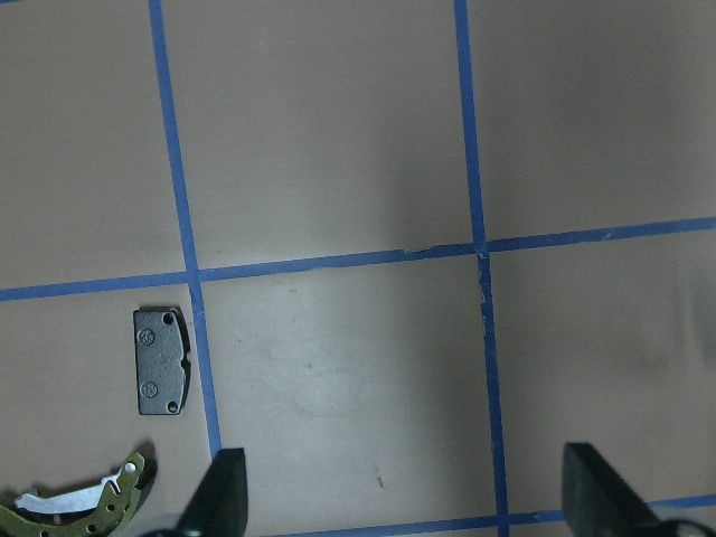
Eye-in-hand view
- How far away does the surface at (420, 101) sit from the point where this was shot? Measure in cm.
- I'd say 41.4 cm.
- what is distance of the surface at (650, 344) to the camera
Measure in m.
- 0.432 m from the camera.
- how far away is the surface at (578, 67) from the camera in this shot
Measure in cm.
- Somewhere near 41.0 cm.
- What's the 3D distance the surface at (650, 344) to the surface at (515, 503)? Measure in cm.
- Estimated: 17.8 cm.
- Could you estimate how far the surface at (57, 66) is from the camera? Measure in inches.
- It's 16.4 in away.
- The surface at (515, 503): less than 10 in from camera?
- no
